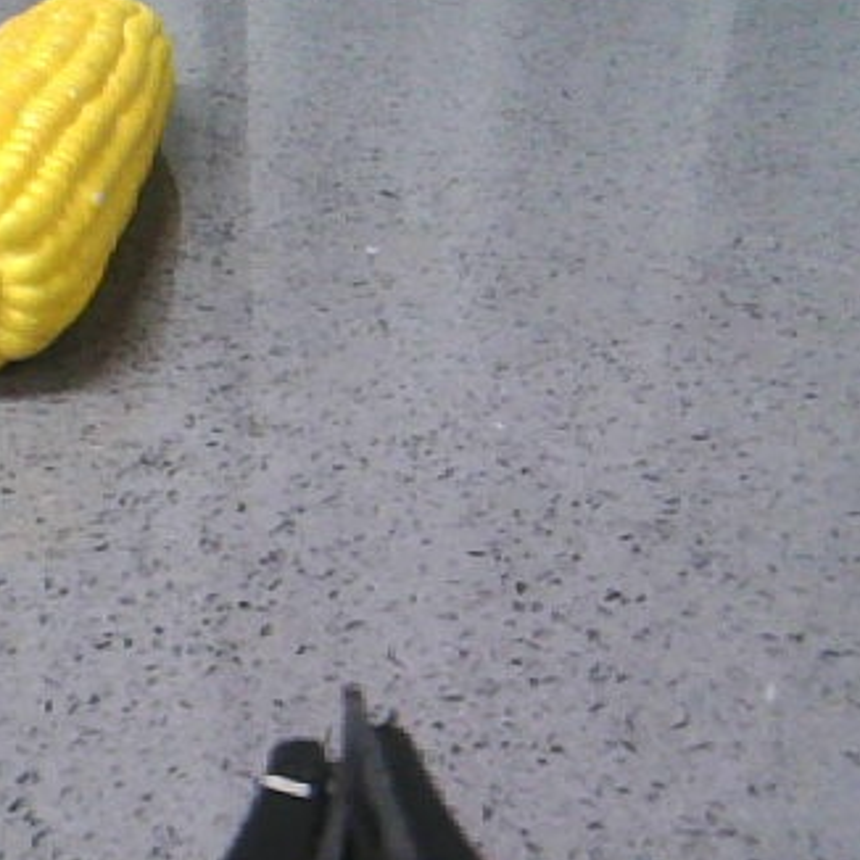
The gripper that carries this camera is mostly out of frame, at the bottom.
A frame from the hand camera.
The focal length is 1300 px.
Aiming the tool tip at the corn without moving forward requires 62 mm to the left and 39 mm up.
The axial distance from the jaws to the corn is 147 mm.
